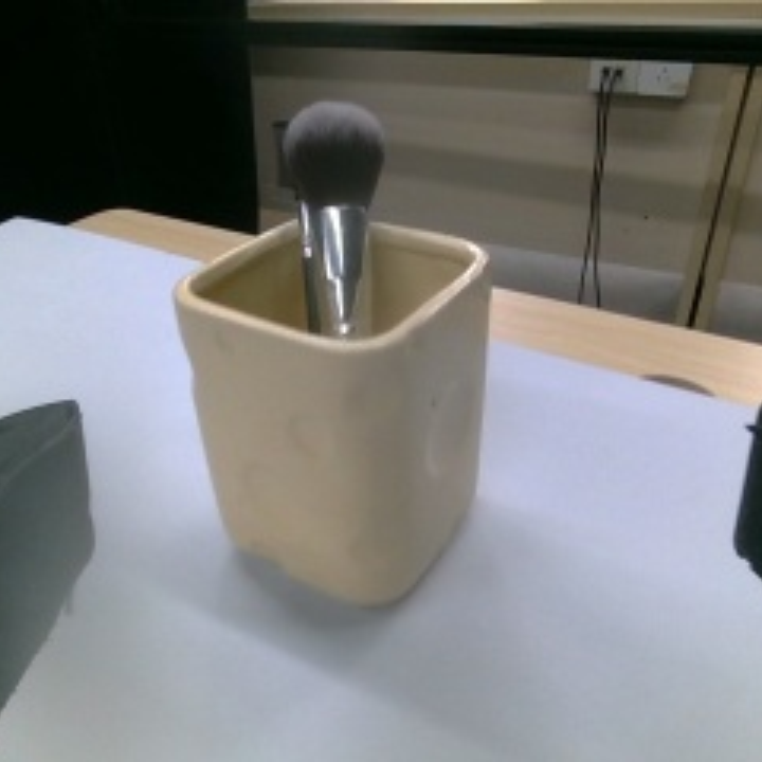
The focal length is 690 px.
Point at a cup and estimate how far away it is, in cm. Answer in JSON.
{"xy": [341, 420], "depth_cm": 19.0}
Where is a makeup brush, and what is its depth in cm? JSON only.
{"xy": [334, 138], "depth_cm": 23.1}
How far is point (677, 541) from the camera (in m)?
0.258
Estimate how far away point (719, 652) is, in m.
0.218
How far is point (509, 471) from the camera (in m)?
0.296
